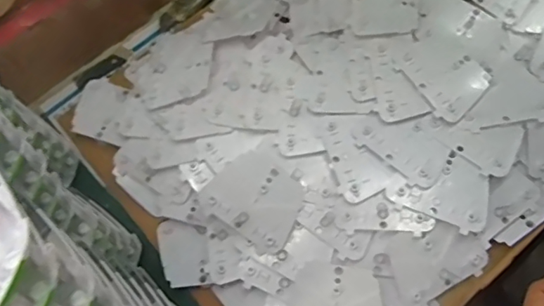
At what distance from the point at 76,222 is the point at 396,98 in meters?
0.287

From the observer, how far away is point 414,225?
1.362 ft

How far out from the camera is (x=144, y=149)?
462 millimetres

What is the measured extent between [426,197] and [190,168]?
0.209 m

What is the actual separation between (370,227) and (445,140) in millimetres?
101

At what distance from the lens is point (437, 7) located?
1.625ft

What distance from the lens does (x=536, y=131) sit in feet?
1.414

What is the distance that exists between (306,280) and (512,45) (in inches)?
12.26

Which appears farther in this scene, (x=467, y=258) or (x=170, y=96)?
(x=170, y=96)

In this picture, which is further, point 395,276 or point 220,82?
point 220,82

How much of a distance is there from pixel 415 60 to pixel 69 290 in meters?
0.344

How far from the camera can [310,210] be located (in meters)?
0.430

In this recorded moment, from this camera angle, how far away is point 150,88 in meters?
0.474

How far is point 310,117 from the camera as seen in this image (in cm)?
45.0

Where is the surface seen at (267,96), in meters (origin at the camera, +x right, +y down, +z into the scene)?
(-0.004, -0.052, 0.455)

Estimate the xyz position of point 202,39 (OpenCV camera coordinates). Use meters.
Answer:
(-0.067, -0.110, 0.479)

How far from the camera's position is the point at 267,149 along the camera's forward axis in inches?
17.43

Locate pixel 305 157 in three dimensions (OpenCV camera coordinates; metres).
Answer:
(0.030, 0.004, 0.442)

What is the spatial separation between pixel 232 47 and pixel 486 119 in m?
0.245

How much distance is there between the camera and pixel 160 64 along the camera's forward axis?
483 millimetres
